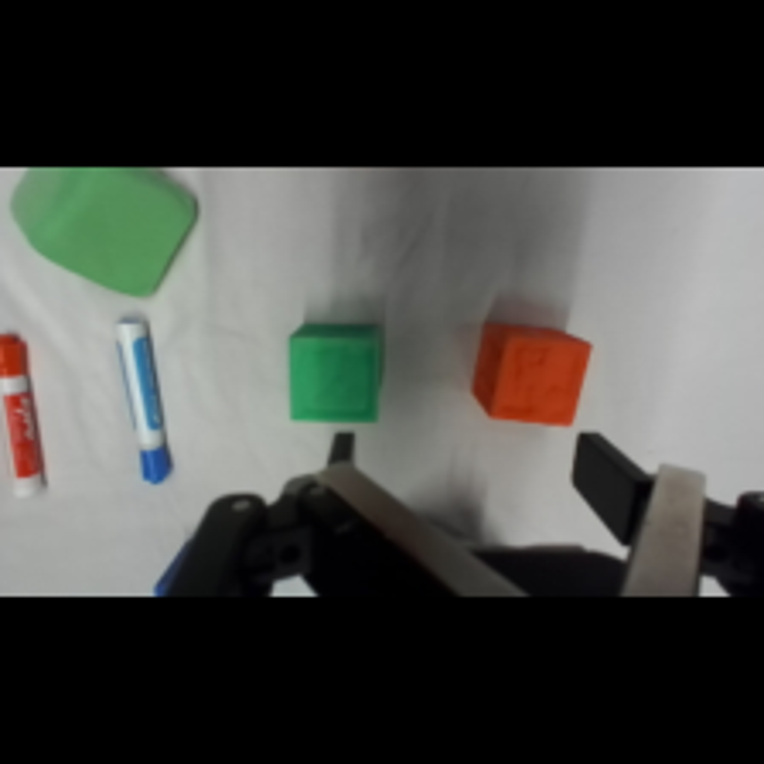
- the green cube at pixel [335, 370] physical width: 5.4 centimetres.
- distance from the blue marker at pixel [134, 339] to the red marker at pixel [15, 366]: 9.1 centimetres.
